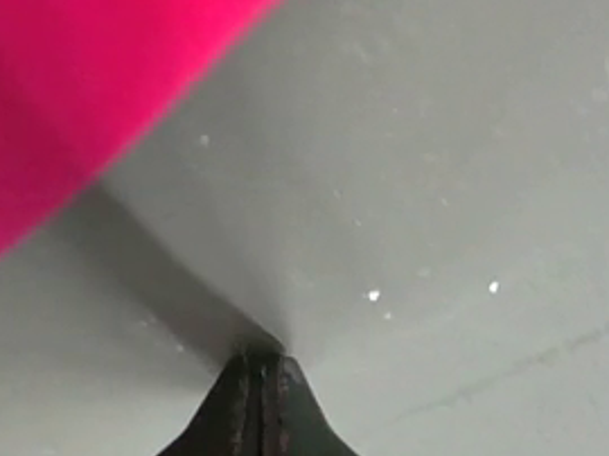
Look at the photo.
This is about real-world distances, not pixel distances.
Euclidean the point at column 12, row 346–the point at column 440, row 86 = 0.070 metres
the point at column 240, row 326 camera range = 0.136 metres
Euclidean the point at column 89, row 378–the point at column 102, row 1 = 0.070 metres
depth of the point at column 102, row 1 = 0.084 metres
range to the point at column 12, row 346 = 0.126 metres
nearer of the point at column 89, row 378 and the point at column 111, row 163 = The point at column 111, row 163
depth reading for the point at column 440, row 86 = 0.110 metres
